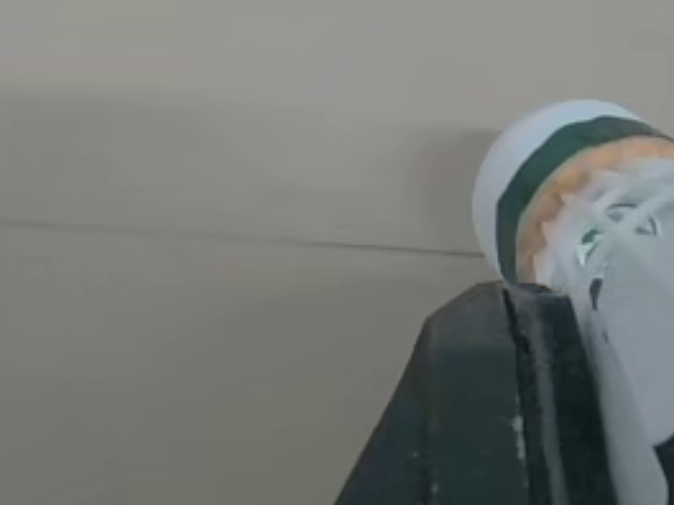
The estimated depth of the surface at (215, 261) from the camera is 12.5 centimeters.
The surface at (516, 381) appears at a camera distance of 6.8 centimeters.
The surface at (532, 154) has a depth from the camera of 10.9 centimeters.
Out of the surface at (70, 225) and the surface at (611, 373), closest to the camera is the surface at (611, 373).
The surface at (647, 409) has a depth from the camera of 6.6 centimeters.
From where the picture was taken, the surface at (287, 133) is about 14.0 centimeters away.
